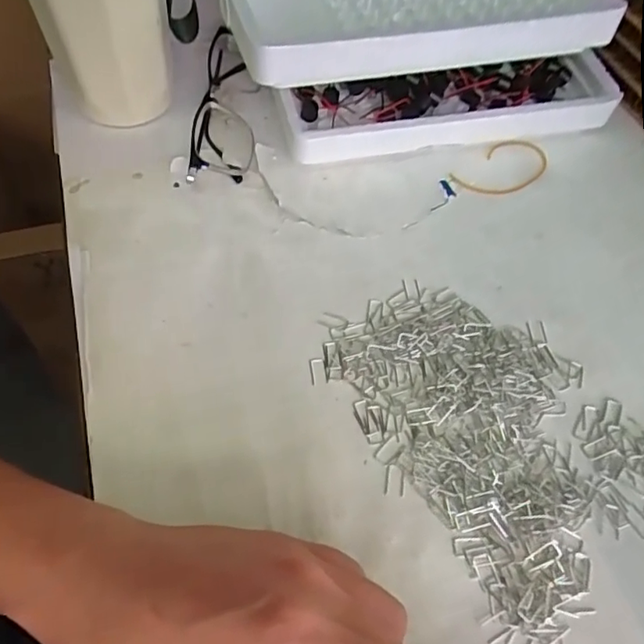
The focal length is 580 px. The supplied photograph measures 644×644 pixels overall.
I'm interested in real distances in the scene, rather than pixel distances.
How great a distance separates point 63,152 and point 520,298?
30.8cm

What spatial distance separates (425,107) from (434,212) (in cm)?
7.8

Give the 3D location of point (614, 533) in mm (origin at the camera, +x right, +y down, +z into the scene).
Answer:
(138, 99, 270)

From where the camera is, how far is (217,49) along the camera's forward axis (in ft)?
1.435

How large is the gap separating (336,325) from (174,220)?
12.5cm

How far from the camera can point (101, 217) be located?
13.77 inches

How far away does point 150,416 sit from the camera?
0.288 m

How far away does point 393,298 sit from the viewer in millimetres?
335

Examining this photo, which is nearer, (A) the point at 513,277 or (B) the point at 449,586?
(B) the point at 449,586

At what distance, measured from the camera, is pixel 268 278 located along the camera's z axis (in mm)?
339

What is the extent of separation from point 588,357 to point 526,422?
6.1cm

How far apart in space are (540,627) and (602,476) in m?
0.081

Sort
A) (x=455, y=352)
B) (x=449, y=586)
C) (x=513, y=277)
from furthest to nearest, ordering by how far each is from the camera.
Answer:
1. (x=513, y=277)
2. (x=455, y=352)
3. (x=449, y=586)

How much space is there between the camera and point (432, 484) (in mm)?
277

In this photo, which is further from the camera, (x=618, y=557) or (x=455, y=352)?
(x=455, y=352)

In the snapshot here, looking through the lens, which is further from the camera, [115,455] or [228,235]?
[228,235]

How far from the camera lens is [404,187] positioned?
0.381 meters

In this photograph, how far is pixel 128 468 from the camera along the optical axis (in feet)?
0.892

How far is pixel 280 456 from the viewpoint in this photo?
280mm

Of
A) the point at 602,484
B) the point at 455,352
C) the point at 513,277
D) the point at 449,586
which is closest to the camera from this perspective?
the point at 449,586

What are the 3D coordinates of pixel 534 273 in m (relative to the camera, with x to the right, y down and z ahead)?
(0.129, -0.029, 0.351)

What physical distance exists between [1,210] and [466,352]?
81.5 centimetres

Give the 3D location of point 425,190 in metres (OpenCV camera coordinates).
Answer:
(0.069, -0.087, 0.382)
